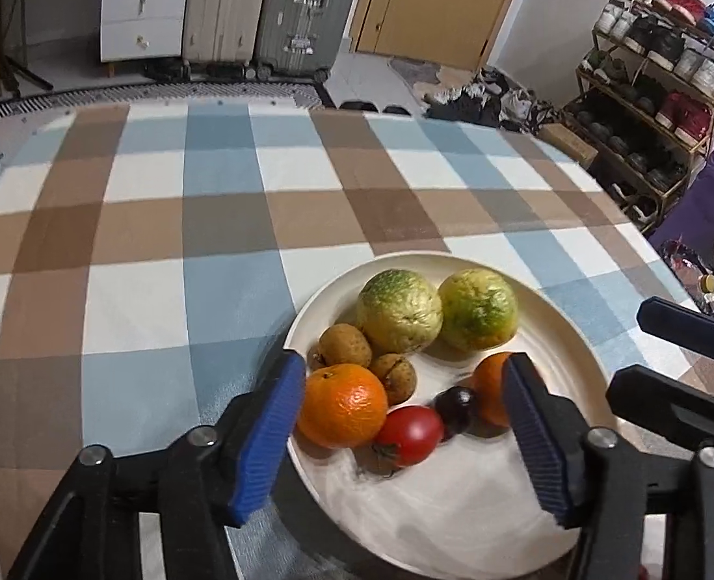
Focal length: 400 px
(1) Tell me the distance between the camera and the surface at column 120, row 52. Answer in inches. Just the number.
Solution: 49.8
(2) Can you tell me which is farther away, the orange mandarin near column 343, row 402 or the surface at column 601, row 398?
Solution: surface at column 601, row 398
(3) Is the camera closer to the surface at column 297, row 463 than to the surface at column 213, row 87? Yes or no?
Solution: Yes
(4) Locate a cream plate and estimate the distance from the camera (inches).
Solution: column 569, row 341, 10.8 inches
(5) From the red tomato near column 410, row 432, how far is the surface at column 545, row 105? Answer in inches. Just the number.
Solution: 92.9
